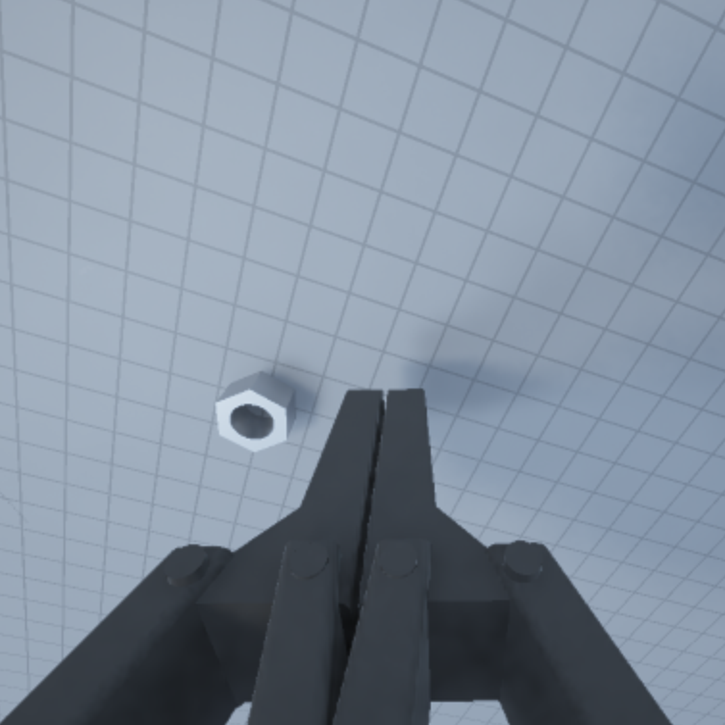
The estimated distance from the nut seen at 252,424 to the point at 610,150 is 0.103 m.
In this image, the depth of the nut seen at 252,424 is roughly 0.118 m.
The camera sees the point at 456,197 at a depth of 0.084 m.
